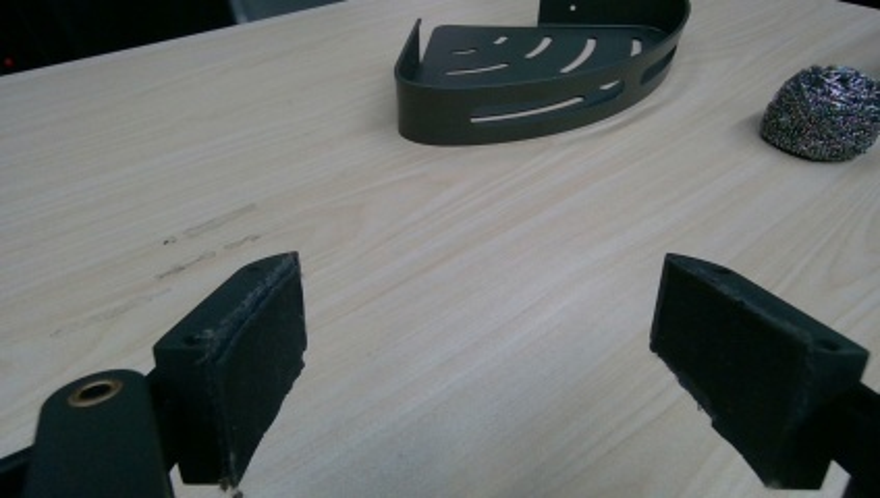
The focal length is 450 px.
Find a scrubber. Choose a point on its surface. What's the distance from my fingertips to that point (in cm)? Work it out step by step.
Where the fingertips would meet: pixel (478, 279), depth ≈ 11.4 cm
Scrubber: pixel (825, 98), depth ≈ 26.0 cm
Forward = object depth - fingertip depth = 26.0 - 11.4 = 14.6 cm
Right of the fingertips ≈ 21.4 cm
Down from the fingertips ≈ -9.5 cm
Distance = √(forward² + right² + down²) = √(14.6² + 21.4² + (-9.5)²) = 27.6 cm
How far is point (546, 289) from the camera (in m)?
0.21
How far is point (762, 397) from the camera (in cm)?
7.2
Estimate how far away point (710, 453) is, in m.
0.16
